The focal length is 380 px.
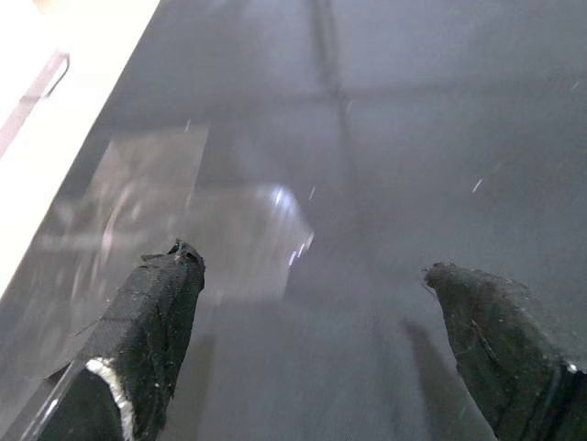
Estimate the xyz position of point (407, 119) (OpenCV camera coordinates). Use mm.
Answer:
(64, -57, 210)

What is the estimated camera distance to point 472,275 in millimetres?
86

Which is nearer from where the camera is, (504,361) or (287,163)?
(504,361)

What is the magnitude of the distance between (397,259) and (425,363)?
44mm

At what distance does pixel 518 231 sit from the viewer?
16.0cm

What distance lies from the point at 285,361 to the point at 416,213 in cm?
8.9

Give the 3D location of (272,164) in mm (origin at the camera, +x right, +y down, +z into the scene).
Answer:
(-12, -30, 206)

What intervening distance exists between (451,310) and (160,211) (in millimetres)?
152

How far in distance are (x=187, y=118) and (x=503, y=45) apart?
209mm

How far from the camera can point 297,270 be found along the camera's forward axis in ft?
0.54

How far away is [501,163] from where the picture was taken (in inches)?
7.23

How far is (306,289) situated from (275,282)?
1.4cm

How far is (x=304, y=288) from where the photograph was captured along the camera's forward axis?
159 millimetres

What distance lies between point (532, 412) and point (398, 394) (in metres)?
0.07

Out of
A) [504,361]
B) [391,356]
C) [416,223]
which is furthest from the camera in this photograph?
[416,223]

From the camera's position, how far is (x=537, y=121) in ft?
0.65

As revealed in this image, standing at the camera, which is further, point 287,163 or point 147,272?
point 287,163

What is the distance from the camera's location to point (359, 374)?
0.13 m

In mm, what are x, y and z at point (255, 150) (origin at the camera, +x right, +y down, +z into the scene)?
(-23, -40, 214)

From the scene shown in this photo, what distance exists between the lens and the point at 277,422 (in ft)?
0.42

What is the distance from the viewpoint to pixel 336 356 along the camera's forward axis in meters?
0.14

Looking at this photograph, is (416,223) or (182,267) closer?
(182,267)

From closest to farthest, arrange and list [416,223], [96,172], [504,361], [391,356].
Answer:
[504,361], [391,356], [416,223], [96,172]
